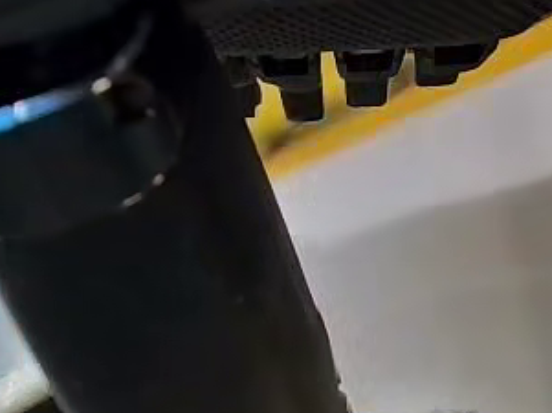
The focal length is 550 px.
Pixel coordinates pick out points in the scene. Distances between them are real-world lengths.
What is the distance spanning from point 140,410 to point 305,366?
0.070ft

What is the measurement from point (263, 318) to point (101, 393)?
22 millimetres

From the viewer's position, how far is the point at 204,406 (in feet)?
0.222

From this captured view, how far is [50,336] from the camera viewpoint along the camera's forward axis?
64 millimetres

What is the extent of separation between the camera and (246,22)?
0.218 feet

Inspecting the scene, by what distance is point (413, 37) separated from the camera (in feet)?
0.245

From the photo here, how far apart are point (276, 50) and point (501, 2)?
0.096 feet

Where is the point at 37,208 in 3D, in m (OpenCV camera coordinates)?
(-0.023, 0.000, 0.056)

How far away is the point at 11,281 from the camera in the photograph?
0.062 meters

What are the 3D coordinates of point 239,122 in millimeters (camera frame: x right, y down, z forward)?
(-4, -9, 63)

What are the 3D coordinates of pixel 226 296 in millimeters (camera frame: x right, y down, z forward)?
(-6, 10, 62)

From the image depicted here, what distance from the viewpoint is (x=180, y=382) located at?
66 millimetres

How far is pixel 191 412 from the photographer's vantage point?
0.223 ft

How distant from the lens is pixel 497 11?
0.068m

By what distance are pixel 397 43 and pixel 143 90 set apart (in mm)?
38

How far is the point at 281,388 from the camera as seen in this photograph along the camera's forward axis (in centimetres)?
6.9

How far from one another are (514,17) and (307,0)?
0.090 feet
